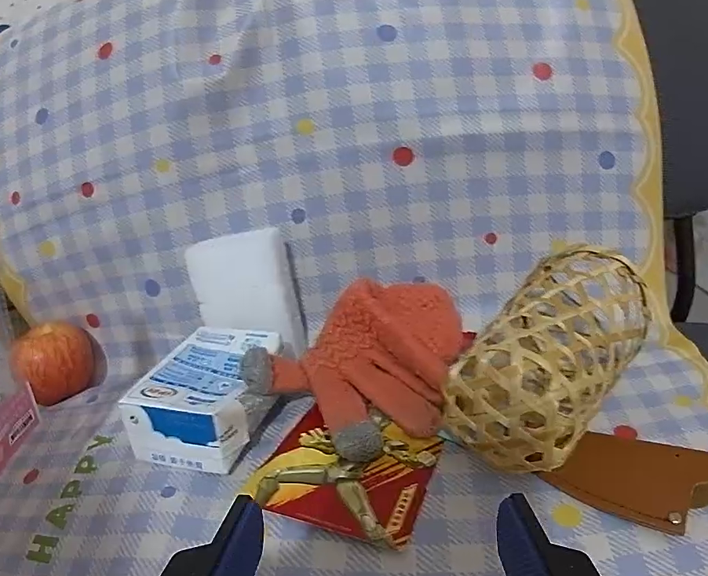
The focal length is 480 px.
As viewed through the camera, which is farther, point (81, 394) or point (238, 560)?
point (81, 394)

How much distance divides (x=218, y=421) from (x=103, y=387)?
8.14 inches

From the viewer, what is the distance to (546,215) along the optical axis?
35.2 centimetres

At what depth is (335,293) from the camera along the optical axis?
1.249 feet

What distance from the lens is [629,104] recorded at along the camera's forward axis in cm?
31.9

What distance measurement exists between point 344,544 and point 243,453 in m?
0.093

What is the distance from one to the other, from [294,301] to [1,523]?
26.6 centimetres

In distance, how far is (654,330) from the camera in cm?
33.3

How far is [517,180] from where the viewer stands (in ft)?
1.135

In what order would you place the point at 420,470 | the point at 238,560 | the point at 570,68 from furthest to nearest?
1. the point at 570,68
2. the point at 420,470
3. the point at 238,560

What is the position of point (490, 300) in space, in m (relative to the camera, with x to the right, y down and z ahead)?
(0.107, 0.008, 0.372)

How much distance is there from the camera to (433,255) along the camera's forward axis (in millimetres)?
368

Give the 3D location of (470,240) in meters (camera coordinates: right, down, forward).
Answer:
(0.088, -0.038, 0.363)

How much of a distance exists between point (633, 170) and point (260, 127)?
286 mm

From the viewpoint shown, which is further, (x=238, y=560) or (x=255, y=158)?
(x=255, y=158)

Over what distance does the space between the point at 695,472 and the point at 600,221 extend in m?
0.221

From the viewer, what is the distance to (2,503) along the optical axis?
24.7 cm

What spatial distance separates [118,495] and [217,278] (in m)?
0.163

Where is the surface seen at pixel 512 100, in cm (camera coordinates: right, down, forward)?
(11.3, -14.4, 33.0)

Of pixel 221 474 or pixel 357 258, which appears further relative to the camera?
pixel 357 258

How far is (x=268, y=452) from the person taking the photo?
258 millimetres

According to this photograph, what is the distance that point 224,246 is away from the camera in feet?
1.102

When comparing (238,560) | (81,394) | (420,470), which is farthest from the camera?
(81,394)
